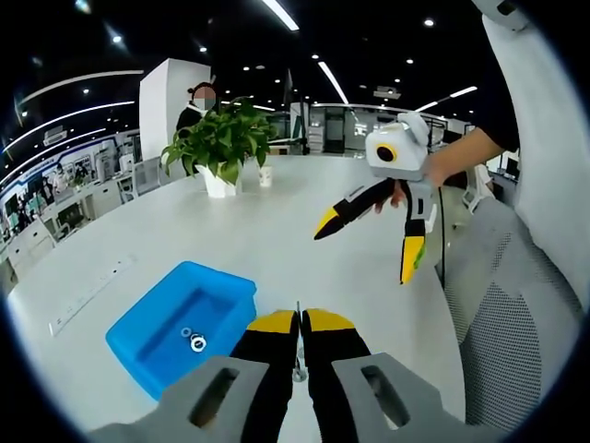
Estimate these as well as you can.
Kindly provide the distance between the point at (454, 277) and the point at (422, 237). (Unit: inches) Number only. 6.4
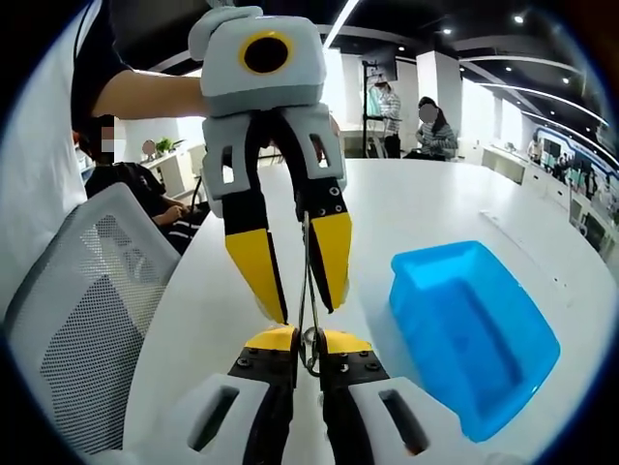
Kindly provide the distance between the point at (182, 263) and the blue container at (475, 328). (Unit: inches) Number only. 14.6
